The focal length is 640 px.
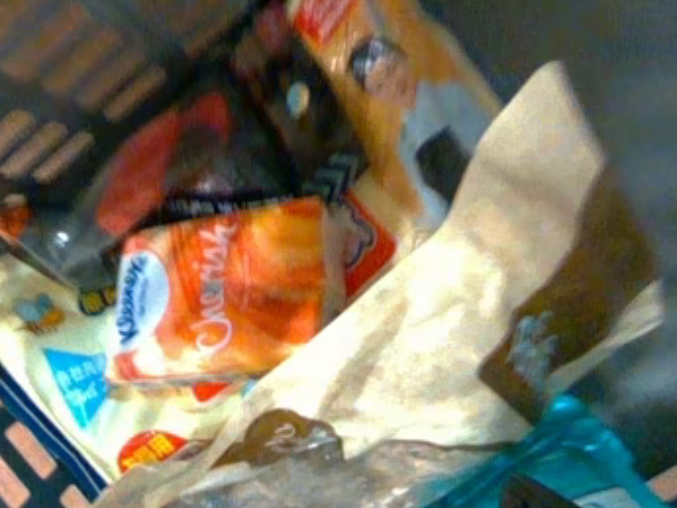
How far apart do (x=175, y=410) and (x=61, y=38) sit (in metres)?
0.123

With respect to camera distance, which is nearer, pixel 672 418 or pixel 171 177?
pixel 171 177

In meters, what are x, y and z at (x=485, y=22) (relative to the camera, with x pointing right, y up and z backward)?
(0.052, 0.085, -0.251)

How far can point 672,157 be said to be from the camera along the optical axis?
10.20 inches

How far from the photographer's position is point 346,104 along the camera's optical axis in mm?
210

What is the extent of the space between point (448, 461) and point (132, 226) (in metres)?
0.128

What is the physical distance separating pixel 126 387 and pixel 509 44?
18.7cm

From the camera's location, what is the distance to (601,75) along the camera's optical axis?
254 millimetres

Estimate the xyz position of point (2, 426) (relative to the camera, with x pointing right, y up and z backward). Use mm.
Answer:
(-134, -69, -234)

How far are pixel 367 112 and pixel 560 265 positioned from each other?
0.252 ft

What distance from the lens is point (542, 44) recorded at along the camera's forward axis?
9.94 inches

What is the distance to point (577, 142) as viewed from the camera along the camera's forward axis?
0.161m

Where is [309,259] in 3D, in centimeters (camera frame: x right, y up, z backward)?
(-0.9, -0.2, -18.7)

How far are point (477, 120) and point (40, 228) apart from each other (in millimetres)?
151

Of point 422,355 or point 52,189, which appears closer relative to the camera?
point 422,355

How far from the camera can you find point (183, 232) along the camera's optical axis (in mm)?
195

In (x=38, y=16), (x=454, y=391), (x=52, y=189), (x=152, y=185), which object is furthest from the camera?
(x=52, y=189)

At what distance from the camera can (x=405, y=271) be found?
149 mm

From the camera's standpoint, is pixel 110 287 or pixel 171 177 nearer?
pixel 171 177

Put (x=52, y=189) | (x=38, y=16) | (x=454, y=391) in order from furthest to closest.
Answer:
(x=52, y=189)
(x=454, y=391)
(x=38, y=16)

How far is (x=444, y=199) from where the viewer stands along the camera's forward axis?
0.213m

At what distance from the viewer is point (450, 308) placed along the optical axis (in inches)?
6.16

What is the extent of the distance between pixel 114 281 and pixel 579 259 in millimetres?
152
